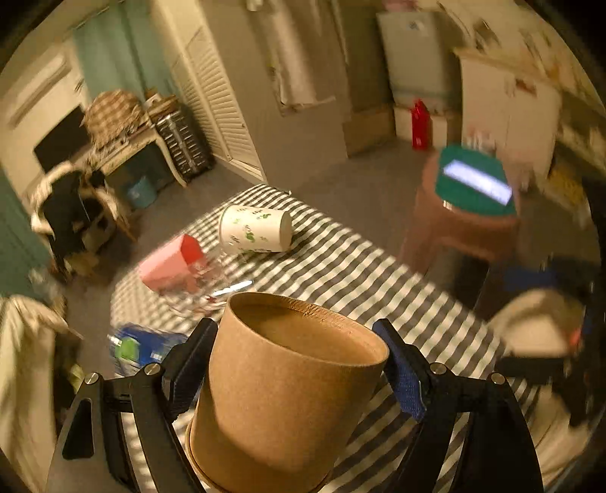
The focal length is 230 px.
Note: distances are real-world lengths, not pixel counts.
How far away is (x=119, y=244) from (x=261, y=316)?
7.301 ft

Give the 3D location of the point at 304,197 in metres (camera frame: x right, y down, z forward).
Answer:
(0.057, -0.348, 1.284)

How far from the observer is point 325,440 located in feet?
0.198

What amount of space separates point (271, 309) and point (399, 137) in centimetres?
197.1

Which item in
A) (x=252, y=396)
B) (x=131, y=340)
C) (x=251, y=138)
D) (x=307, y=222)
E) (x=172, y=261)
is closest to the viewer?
(x=252, y=396)

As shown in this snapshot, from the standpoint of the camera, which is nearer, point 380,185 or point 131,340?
point 131,340

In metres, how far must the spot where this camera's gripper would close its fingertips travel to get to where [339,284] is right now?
0.127

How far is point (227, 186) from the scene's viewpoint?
5.466ft

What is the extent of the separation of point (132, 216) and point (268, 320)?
8.462 ft

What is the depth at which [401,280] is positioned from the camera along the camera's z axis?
22.5 cm

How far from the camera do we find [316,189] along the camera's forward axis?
130.6 cm

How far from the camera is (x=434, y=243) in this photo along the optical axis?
415mm

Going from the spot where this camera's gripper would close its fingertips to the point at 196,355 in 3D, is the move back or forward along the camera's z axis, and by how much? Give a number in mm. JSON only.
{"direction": "back", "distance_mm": 53}

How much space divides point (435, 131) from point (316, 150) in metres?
0.898

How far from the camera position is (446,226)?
0.374 meters

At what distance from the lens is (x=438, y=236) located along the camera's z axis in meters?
0.400

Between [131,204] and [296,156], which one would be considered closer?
[296,156]

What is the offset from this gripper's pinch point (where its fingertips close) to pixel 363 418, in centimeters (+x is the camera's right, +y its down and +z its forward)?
(5.7, 9.5, 2.2)

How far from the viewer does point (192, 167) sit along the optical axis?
1937 millimetres

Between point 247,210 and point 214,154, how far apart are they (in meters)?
2.169

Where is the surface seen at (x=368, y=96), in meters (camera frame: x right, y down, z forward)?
(0.521, -1.147, 1.285)

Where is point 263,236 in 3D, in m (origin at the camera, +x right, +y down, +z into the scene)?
(-0.037, -0.028, 0.273)

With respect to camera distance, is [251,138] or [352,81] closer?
[251,138]

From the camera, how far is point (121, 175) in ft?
5.890

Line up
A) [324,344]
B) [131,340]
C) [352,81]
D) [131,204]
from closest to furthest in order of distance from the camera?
[324,344]
[131,340]
[352,81]
[131,204]

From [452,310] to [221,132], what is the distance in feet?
6.169

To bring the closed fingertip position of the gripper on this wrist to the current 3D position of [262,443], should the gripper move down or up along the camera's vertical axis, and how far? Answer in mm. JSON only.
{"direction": "down", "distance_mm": 22}
